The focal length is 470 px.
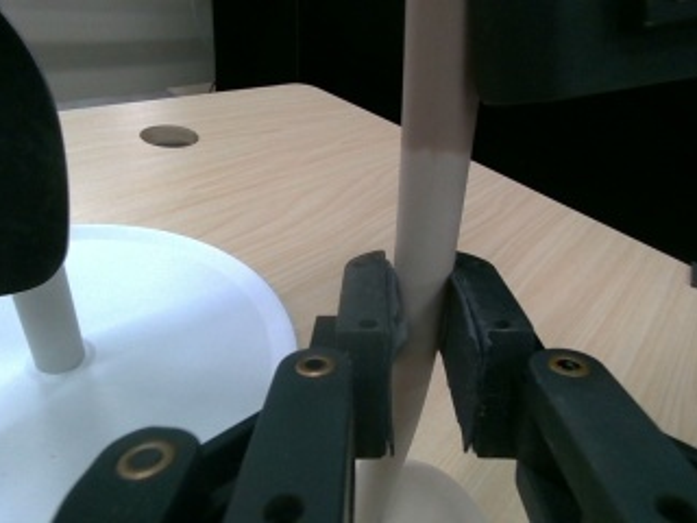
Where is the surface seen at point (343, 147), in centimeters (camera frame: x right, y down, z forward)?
(-0.5, -11.7, 48.4)

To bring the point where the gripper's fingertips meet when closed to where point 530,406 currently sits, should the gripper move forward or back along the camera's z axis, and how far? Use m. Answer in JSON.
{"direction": "back", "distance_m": 0.044}

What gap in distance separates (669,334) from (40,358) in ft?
1.208

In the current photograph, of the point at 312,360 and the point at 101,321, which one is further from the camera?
the point at 101,321

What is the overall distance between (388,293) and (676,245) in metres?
1.135

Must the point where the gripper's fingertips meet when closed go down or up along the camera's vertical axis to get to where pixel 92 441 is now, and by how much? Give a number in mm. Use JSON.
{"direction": "down", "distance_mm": 62}

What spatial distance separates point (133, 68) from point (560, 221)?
152.8 cm

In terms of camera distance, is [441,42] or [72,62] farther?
[72,62]

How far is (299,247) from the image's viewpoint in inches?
12.97

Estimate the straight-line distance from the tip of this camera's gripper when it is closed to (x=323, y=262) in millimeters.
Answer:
210

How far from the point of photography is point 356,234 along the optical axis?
1.166ft

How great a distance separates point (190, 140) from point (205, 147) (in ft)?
0.059

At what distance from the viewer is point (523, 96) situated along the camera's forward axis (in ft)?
0.221

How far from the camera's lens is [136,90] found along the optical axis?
1582 mm

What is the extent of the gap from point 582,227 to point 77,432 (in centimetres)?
41.7

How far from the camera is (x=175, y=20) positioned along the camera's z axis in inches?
61.60

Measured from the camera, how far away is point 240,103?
20.83 inches

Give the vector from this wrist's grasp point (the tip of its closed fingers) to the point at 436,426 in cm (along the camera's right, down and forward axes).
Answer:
(2.8, 7.3, 11.6)

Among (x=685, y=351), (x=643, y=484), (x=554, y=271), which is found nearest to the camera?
(x=643, y=484)

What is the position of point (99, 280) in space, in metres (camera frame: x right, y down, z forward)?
(-0.132, 0.010, 0.256)

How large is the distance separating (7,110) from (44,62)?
1.527 m

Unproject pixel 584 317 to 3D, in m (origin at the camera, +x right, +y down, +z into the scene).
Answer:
(0.164, 0.039, 0.320)

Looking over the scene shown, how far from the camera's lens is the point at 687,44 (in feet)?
0.205

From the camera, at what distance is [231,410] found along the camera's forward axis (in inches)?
8.12

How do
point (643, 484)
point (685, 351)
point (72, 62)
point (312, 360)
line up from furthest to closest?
point (72, 62) > point (685, 351) > point (312, 360) > point (643, 484)

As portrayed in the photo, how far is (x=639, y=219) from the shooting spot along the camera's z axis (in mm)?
1024

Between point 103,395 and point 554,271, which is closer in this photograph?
point 103,395
